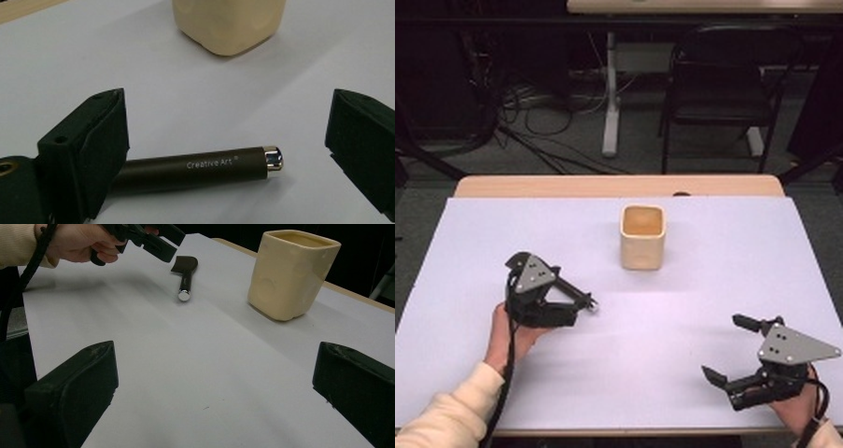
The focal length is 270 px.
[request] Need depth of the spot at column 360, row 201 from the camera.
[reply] about 15.2 centimetres
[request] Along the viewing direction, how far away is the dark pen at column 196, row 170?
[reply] about 15.0 centimetres
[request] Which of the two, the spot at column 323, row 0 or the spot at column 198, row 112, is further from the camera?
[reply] the spot at column 323, row 0
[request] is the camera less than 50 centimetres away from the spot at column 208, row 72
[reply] yes
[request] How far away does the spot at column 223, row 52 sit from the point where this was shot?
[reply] about 22.5 centimetres
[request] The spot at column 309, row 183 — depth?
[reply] about 16.0 centimetres
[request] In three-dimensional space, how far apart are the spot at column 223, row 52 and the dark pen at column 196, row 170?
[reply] about 11.4 centimetres
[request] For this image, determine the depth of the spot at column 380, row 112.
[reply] about 7.8 centimetres
